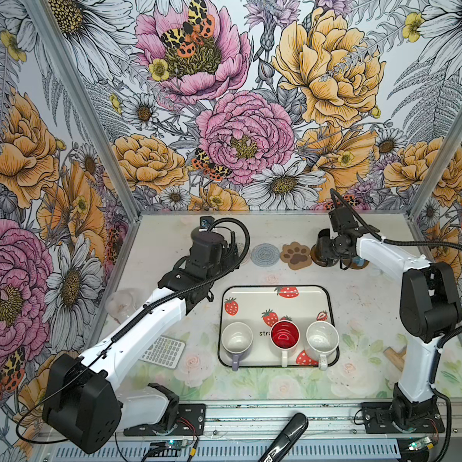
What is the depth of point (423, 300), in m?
0.532
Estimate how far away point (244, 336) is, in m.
0.881
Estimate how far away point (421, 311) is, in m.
0.532
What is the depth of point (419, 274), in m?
0.538
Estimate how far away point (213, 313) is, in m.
0.943
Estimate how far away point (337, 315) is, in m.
0.945
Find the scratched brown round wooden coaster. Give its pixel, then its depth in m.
(313, 254), 1.085 m
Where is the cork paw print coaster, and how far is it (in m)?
(298, 256), 1.098 m
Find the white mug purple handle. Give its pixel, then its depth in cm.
(237, 337), 87.9 cm
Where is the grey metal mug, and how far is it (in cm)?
(197, 234), 102.8 cm
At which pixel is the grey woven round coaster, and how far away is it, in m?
(265, 254), 1.102 m
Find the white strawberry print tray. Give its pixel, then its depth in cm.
(260, 307), 95.7 cm
